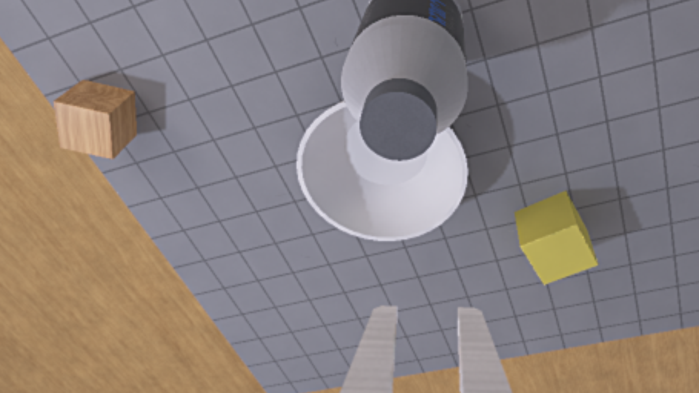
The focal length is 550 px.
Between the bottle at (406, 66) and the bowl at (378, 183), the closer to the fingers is the bottle.
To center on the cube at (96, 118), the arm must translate left.
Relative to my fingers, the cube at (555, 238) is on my right.
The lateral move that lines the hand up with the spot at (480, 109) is 0.032 metres to the right.
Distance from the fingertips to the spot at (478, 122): 0.224 metres.
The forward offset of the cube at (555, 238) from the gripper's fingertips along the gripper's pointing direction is 0.175 metres.
